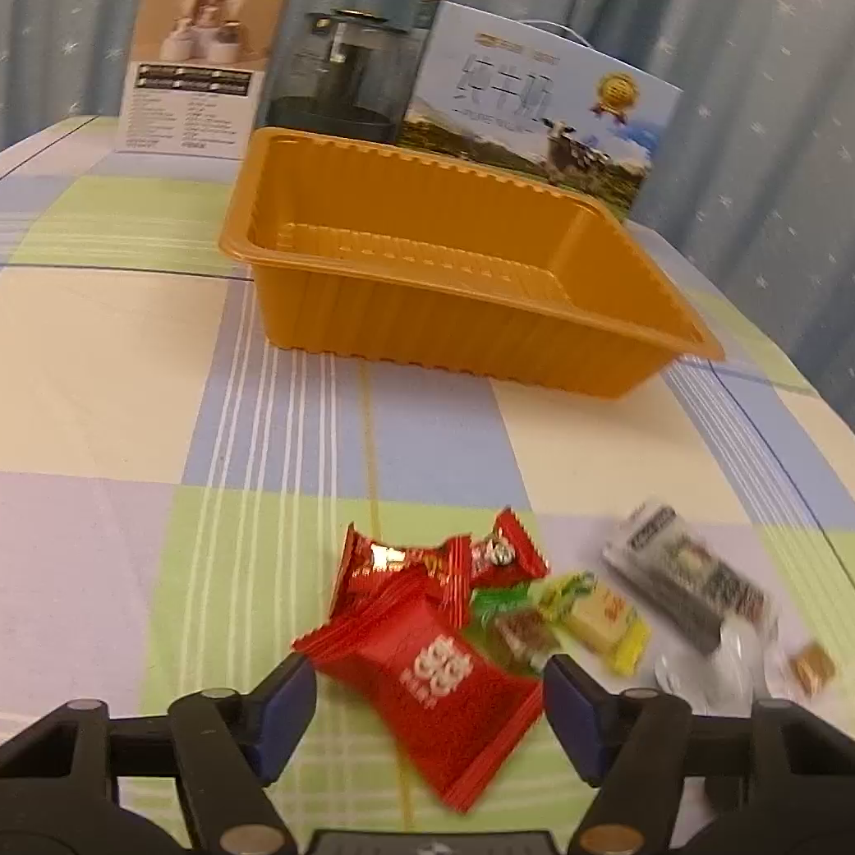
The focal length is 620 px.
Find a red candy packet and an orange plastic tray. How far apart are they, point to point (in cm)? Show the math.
Red candy packet: pixel (455, 710), depth ≈ 16.7 cm
Orange plastic tray: pixel (377, 228), depth ≈ 41.2 cm
Difference in the image plane ≈ 26.8 cm
Depth difference = 41.2 − 16.7 = 24.5 cm
Straight-line distance = √(difference in the image plane² + depth difference²) = √(26.8² + 24.5²) = 36.3 cm
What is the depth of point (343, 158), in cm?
37.2
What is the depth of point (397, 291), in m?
0.263
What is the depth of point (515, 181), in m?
0.408
